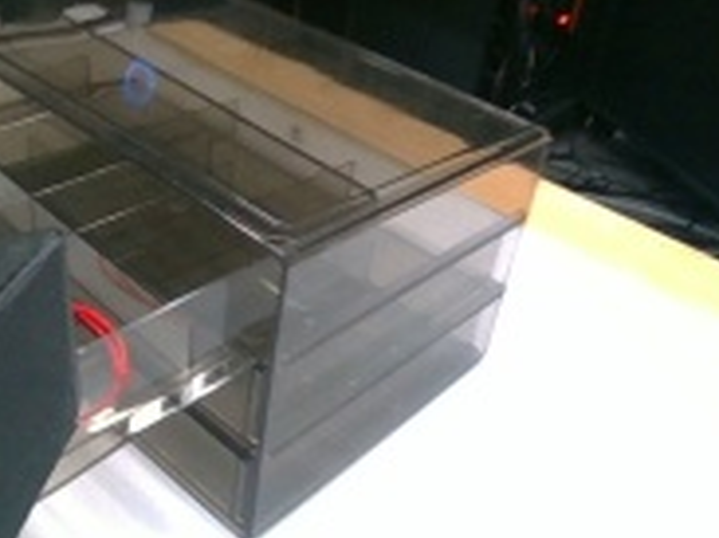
**Question:** Which one is less deep in the scene, the spot at x=681, y=422 or the spot at x=76, y=178? Tell me briefly.
**Answer:** Should be the spot at x=76, y=178.

**Question:** Tell me the distance from the camera to the spot at x=249, y=394. Tell me briefly.
**Answer:** 232 millimetres or so.

**Question:** What's the length of the vector from the spot at x=335, y=92 to the spot at x=681, y=422? Tell me briefly.
**Answer:** Around 186 millimetres.

**Question:** What's the depth to the spot at x=559, y=359? Tell me briefly.
**Answer:** It's roughly 357 millimetres from the lens.

**Question:** Does the spot at x=335, y=92 appear deeper in the image than the spot at x=21, y=469? Write 1 for yes and 0 for no.
**Answer:** 1

**Question:** What's the distance from my viewpoint to the spot at x=512, y=53? Tell me briefly.
**Answer:** It's 1771 millimetres away.

**Question:** distance between the spot at x=249, y=394 and the spot at x=76, y=178? Tell me briefly.
**Answer:** My estimate is 85 millimetres.

**Question:** Please give distance of the spot at x=512, y=53 from the spot at x=559, y=359. Tell me briefly.
**Answer:** 1516 millimetres or so.

